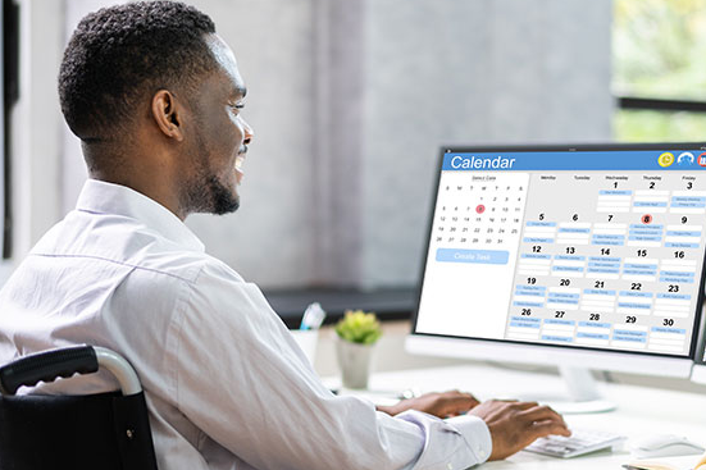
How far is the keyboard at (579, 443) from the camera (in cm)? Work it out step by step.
Edges: (531, 453), (619, 435)
Real size ≈ 12.7 cm
Apparent size = √((619 − 531)² + (453 − 435)²) = 90 px
Focal length ≈ 1310 px
Depth = focal length × real size ÷ apparent size = 1310 × 12.7 ÷ 90 = 184.9 cm
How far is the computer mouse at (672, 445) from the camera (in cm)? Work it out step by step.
Edges: (631, 451), (705, 449)
Real size ≈ 10.3 cm
Apparent size = √((705 − 631)² + (451 − 449)²) = 74 px
Depth = focal length × real size ÷ apparent size = 1310 × 10.3 ÷ 74 = 182.3 cm
